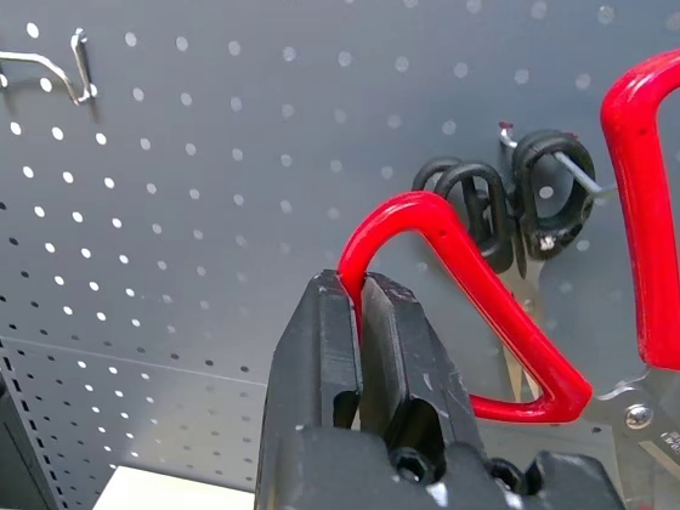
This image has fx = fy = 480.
* **pixel (267, 321) camera distance:** 27.6 cm
* **distance between pixel (419, 355) and pixel (134, 362):** 28.1 cm
* **estimated depth of pixel (317, 349):** 8.3 cm
* **extra camera distance pixel (90, 404) compared to pixel (409, 74):** 15.5 cm
* **pixel (134, 362) compared to pixel (419, 355), nearer:** Pixel (419, 355)
